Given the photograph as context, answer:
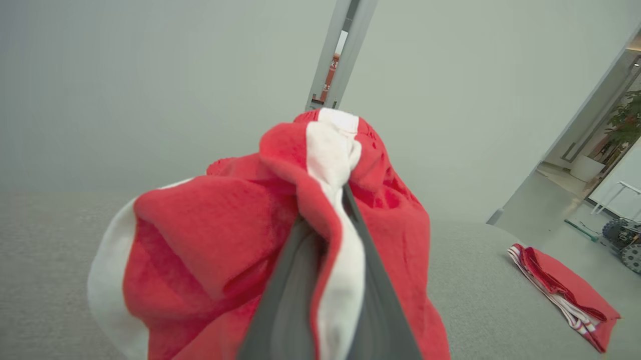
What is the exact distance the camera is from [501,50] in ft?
2.138

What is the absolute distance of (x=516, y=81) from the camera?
0.722 metres

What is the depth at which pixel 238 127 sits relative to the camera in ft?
1.962

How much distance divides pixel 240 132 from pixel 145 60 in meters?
0.235

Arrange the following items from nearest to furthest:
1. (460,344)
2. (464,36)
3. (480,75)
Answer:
(460,344) < (464,36) < (480,75)

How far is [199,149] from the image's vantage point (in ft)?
1.974

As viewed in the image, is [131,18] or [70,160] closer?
[131,18]

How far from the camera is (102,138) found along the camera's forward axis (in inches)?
20.93

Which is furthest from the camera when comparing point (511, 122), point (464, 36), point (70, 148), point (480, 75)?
point (511, 122)

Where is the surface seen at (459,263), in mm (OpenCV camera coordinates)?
(240, 160, 416)

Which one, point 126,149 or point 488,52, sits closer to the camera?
point 126,149

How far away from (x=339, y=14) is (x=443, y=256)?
0.529 meters

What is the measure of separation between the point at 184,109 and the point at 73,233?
362mm

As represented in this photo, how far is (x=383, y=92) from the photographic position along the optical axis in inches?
24.97

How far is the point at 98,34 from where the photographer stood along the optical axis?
1.430ft

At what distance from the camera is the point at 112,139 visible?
53.8cm

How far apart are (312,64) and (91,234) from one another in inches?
19.65

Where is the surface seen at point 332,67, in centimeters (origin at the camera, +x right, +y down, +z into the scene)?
(2.9, -24.8, 58.1)

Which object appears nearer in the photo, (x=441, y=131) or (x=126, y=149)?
(x=126, y=149)

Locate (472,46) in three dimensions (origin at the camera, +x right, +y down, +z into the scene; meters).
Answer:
(0.400, -0.328, 0.627)

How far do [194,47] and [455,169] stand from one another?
2.814 ft

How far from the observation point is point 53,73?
44.6 cm

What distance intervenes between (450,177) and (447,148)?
14.1 cm
